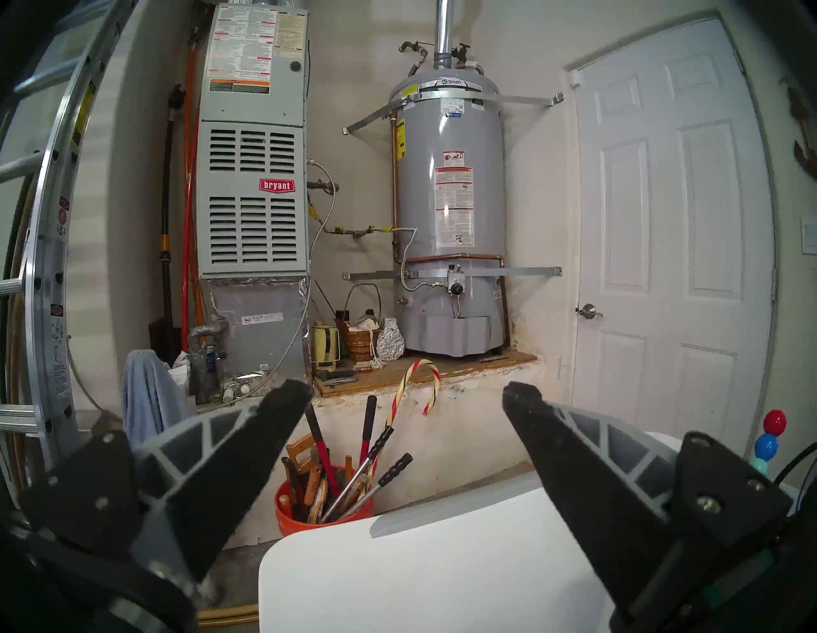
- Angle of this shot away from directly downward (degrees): 81
